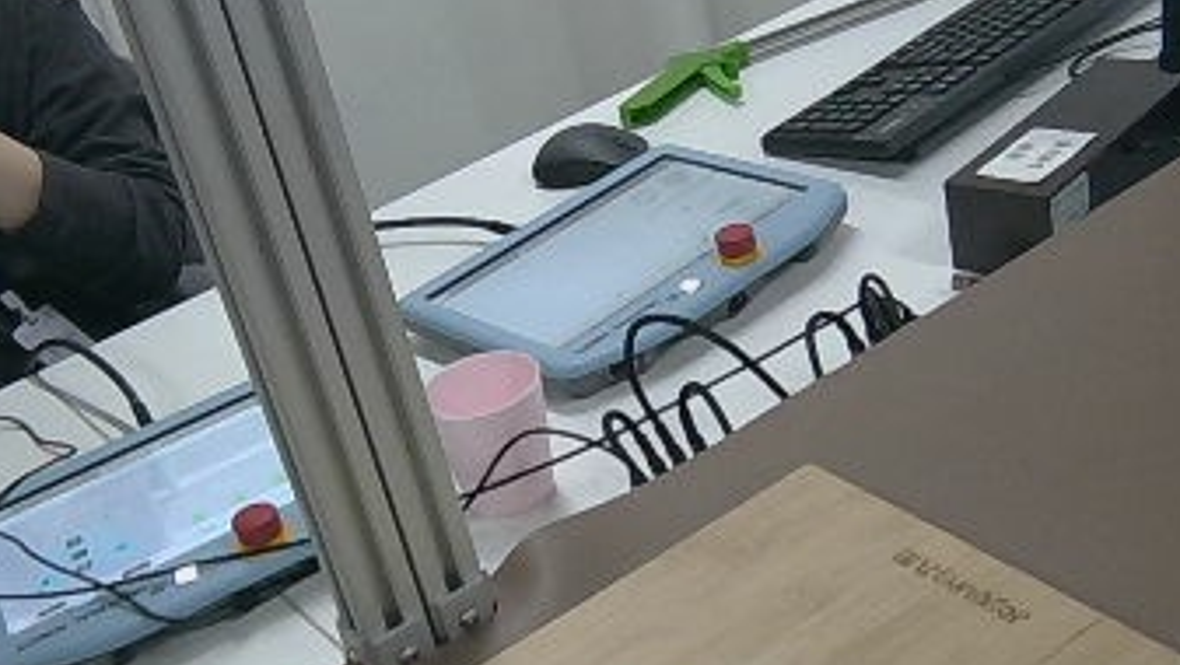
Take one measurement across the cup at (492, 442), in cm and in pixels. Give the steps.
Actual size ≈ 9.7 cm
Edge pixels: (480, 356), (502, 512)
Apparent size = √((502 - 480)² + (512 - 356)²) = 158 px
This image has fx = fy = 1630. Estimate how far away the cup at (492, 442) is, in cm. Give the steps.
Distance from the camera = focal length · actual size / apparent size = 1630 · 9.7 / 158 = 100.1 cm
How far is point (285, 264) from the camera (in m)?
0.632
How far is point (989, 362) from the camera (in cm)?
84.4
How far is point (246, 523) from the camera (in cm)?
96.5
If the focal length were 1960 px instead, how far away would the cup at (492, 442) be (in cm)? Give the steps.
Distance from the camera = focal length · actual size / apparent size = 1960 · 9.7 / 158 = 120.3 cm
